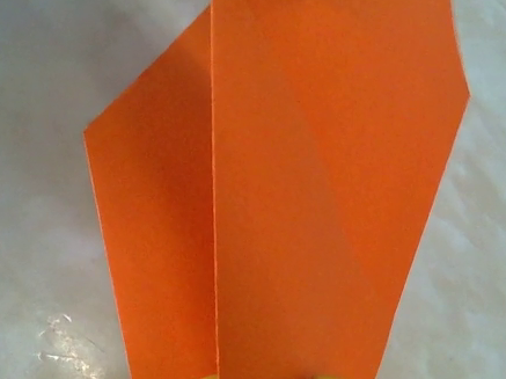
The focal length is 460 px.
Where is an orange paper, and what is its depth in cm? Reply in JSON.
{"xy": [323, 278], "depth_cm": 9.1}
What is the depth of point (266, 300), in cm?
7.6
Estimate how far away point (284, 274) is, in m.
0.079
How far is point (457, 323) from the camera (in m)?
0.132
